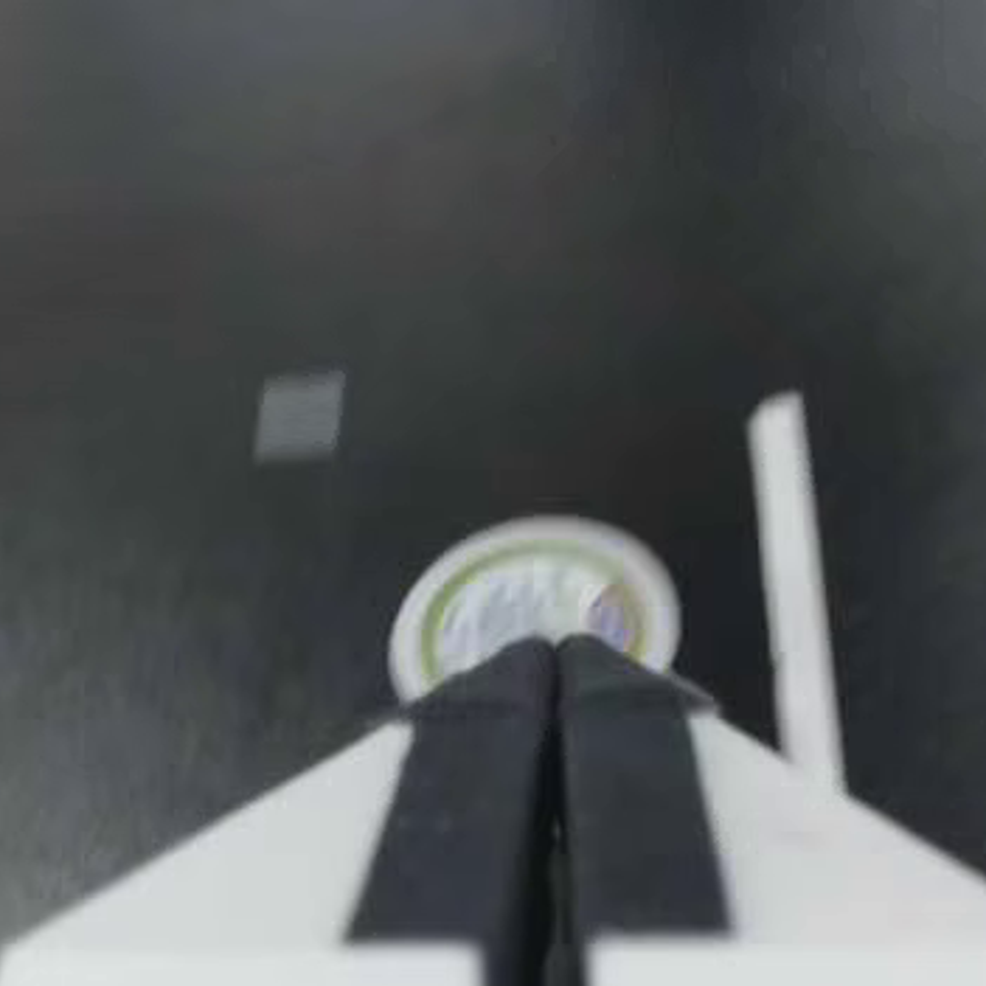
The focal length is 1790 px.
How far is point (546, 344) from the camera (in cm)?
40.9
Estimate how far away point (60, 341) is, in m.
0.430
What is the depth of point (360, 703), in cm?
35.6
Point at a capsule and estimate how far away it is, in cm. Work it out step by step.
Pixel: (535, 602)
Edge pixels: (397, 617), (674, 586)
Size in the image = sqrt((674 - 397)^2 + (617 - 586)^2) = 279 px
True size: about 5.6 cm
Distance = focal length * true size / size in the image = 1790 * 5.6 / 279 = 35.9 cm
